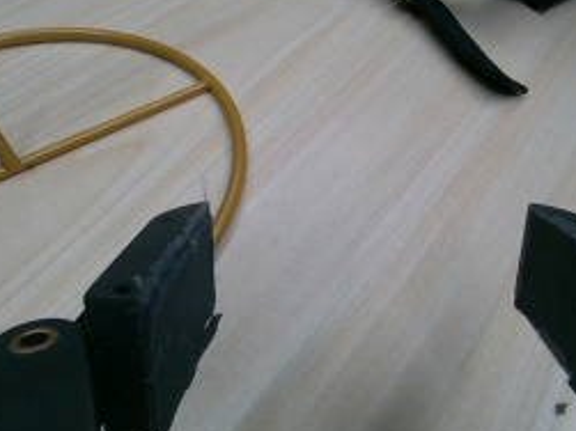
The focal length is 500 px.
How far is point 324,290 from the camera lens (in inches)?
5.76

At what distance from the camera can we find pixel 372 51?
21.4cm

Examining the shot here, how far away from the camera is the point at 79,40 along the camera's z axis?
0.221 metres

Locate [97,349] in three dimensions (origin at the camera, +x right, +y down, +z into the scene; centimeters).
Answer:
(-2.6, 1.8, 7.0)

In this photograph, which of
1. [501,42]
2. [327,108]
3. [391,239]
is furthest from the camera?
[501,42]

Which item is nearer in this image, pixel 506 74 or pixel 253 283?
pixel 253 283

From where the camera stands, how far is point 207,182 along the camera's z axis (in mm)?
173

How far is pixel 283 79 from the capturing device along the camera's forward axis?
0.204m

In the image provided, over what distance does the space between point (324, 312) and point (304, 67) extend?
0.365ft

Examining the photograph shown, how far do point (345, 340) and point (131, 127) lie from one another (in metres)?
0.113

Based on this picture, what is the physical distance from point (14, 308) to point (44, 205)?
37 millimetres

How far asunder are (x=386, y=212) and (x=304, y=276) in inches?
1.41

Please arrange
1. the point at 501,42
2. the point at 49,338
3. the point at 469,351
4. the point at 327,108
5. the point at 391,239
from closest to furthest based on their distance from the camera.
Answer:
the point at 49,338
the point at 469,351
the point at 391,239
the point at 327,108
the point at 501,42

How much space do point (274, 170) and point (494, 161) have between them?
7.9cm

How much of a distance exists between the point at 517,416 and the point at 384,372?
3.5 cm

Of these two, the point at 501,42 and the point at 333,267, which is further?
the point at 501,42

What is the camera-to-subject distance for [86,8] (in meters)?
0.238

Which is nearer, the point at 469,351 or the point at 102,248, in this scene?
the point at 469,351

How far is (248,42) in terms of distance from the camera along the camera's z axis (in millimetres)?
219

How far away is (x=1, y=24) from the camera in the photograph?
23.1cm

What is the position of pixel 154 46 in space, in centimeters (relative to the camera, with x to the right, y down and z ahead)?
(-5.6, -7.1, 21.3)

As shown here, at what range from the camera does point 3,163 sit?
0.567ft

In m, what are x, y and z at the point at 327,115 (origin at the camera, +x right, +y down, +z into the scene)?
(0.015, -0.038, 0.191)
